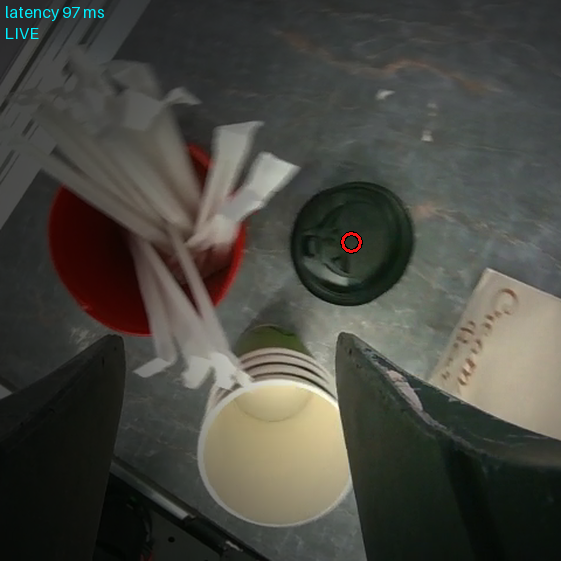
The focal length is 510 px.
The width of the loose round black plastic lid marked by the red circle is 95 mm.
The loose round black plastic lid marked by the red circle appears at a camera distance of 388 mm.
